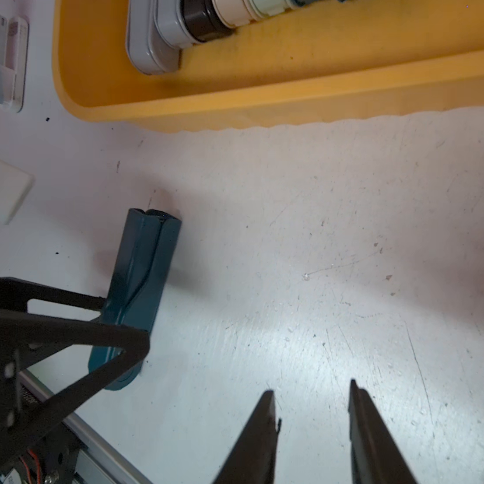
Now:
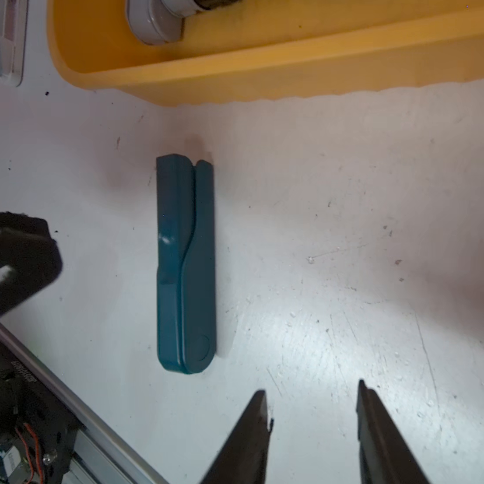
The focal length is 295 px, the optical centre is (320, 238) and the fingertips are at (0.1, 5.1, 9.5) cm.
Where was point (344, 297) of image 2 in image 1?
[339, 312]
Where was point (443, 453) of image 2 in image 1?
[436, 459]
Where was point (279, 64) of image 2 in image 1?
[273, 102]
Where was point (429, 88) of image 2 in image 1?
[411, 116]
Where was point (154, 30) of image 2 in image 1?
[153, 62]
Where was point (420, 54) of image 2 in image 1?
[401, 91]
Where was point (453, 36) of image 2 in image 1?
[429, 81]
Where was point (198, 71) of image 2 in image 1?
[197, 107]
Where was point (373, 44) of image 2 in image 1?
[358, 86]
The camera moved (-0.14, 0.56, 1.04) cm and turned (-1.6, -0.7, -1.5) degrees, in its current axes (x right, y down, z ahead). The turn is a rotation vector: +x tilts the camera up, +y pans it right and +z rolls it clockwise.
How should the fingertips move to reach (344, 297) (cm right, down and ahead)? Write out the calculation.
Match in image 1: (339, 312)
Lens distortion: small
With the camera's turn undone = (339, 312) rotated by (1.6, 0.7, 1.5) degrees = (341, 304)
Shift in y = 304 - 297 = 7 px, too small to triangulate
Estimated depth ≈ 18.8 cm
Right of the camera ≈ 1.5 cm
Down from the camera ≈ 3.5 cm
From the fingertips = (right, down, depth) - fingertips = (1.5, 3.5, 18.8) - (0.1, 5.1, 9.5) = (1.4, -1.6, 9.3) cm
Between the fingers? no
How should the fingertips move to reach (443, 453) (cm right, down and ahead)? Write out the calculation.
Match in image 1: (436, 459)
Lens distortion: small, but non-square pixels can throw off triangulation
Estimated depth ≈ 16.3 cm
Right of the camera ≈ 6.8 cm
Down from the camera ≈ 11.1 cm
From the fingertips = (right, down, depth) - fingertips = (6.8, 11.1, 16.3) - (0.1, 5.1, 9.5) = (6.7, 6.0, 6.8) cm
Between the fingers? no
